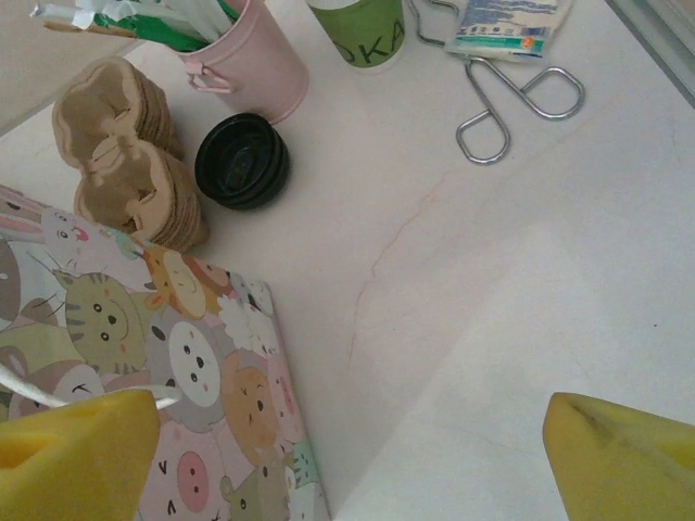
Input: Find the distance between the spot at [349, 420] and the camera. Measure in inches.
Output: Its depth is about 13.5 inches.
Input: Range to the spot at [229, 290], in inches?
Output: It's 12.9 inches away.
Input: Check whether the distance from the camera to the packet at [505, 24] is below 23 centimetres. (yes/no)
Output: No
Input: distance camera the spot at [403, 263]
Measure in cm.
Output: The depth is 36.2 centimetres.
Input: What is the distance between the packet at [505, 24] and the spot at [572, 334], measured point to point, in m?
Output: Roughly 0.270 metres.
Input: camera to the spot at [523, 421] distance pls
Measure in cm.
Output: 30.2 centimetres, roughly.
